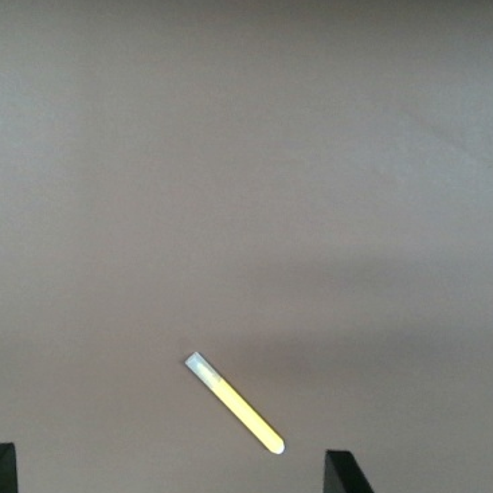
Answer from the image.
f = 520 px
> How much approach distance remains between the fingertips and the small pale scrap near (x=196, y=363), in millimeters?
The approach depth from the fingertips to the small pale scrap near (x=196, y=363) is about 322 millimeters.
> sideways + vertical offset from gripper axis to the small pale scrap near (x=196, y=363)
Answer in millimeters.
The alignment correction needed for the small pale scrap near (x=196, y=363) in the gripper's frame is 4 millimeters right and 68 millimeters down.
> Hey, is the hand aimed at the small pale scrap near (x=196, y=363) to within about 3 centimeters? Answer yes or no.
No
